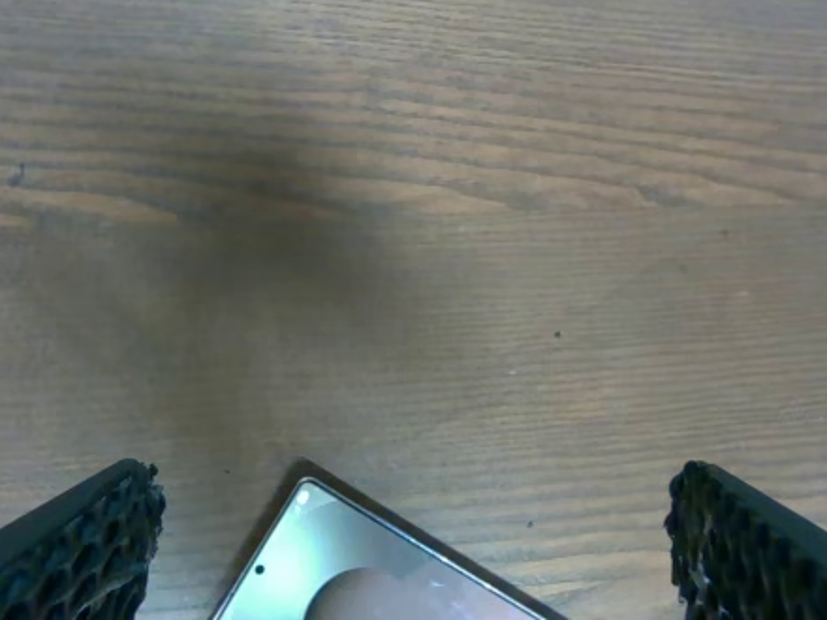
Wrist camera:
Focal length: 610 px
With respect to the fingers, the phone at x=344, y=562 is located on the left.
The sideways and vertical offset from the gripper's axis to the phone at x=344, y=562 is 0.030 m left and 0.132 m down.
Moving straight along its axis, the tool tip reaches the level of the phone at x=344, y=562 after 0.095 m.
